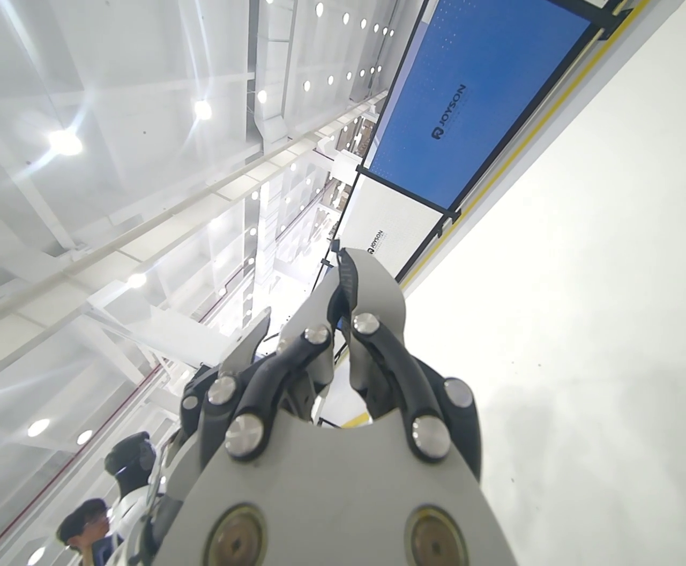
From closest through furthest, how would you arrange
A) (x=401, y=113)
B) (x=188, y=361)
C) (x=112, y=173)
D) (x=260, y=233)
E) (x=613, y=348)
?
(x=613, y=348) < (x=401, y=113) < (x=188, y=361) < (x=112, y=173) < (x=260, y=233)

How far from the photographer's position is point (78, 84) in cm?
515.7

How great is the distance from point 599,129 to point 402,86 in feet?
7.203

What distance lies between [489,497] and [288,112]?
1225.8 centimetres

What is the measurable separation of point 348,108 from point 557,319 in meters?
14.087

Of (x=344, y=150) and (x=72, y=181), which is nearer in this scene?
(x=72, y=181)

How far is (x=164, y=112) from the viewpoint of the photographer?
271.46 inches

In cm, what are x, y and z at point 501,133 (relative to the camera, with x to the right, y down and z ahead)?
(131.0, -116.4, 204.9)

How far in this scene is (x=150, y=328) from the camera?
5290mm

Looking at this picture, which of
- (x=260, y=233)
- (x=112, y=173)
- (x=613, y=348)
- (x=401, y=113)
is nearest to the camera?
(x=613, y=348)

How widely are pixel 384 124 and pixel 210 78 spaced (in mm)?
8632

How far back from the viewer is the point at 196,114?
7638 mm

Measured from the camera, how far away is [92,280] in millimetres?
5456

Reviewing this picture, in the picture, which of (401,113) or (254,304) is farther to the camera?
(254,304)

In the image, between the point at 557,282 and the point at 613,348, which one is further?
the point at 557,282

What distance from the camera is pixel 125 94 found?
5.988 metres

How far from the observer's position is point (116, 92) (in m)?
5.820

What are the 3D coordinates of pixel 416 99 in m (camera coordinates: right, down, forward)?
(0.580, -1.431, 2.015)

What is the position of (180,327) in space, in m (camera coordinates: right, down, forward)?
(-3.825, 1.308, 5.437)

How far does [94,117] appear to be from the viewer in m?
5.612

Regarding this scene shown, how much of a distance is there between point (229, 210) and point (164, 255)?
8.555ft

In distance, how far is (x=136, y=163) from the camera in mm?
6735

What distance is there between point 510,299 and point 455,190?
2.403 m
